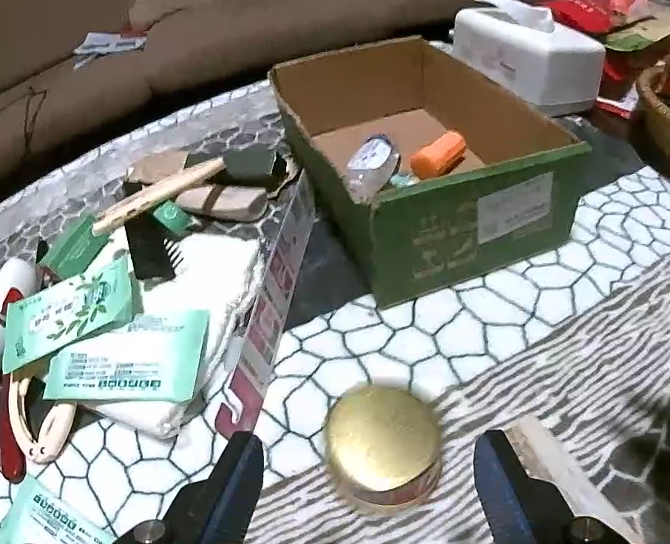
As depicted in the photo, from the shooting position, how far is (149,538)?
0.066m

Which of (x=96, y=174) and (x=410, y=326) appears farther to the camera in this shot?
(x=96, y=174)

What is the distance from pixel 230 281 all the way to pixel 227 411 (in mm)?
109

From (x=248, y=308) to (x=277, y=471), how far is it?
0.118m

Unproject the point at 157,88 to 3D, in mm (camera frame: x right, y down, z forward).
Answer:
(-421, -442, 969)

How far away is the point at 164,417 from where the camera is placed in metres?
0.250

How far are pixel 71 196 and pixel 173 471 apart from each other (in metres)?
0.407

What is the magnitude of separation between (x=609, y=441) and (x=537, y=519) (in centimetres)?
18.8

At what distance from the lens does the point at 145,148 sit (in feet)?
1.776

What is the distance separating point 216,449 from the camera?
249 mm

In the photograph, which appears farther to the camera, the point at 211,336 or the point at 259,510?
the point at 211,336

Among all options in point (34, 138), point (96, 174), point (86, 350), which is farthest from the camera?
point (34, 138)

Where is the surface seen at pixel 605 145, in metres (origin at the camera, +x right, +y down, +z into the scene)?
(0.285, -0.144, 0.418)

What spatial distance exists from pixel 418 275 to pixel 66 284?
0.266 m

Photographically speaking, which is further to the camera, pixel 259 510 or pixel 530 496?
pixel 259 510

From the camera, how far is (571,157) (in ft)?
0.846

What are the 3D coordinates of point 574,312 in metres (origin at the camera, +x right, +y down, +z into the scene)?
(0.162, 0.024, 0.279)

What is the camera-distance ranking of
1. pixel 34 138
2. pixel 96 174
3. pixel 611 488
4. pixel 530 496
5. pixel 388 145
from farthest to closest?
pixel 34 138 > pixel 96 174 > pixel 388 145 > pixel 611 488 > pixel 530 496

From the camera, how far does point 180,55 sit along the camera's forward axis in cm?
95.9

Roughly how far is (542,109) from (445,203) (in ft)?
0.947

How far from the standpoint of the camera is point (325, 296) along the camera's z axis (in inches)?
12.62

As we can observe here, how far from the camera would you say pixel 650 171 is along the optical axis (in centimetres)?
38.1

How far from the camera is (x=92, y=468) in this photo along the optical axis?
0.248 metres
